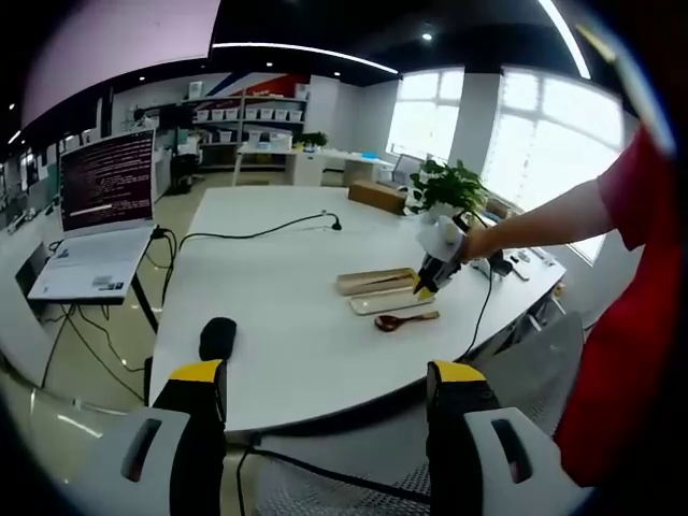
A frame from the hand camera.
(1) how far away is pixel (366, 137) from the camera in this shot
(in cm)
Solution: around 504.4 cm
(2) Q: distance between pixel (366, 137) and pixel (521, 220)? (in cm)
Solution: around 560.3 cm
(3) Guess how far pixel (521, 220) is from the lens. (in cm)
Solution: around 31.3 cm
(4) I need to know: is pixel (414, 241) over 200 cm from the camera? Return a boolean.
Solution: false
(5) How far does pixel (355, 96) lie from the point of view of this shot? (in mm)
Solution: around 4954 mm
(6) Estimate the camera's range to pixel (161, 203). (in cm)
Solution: around 291.9 cm
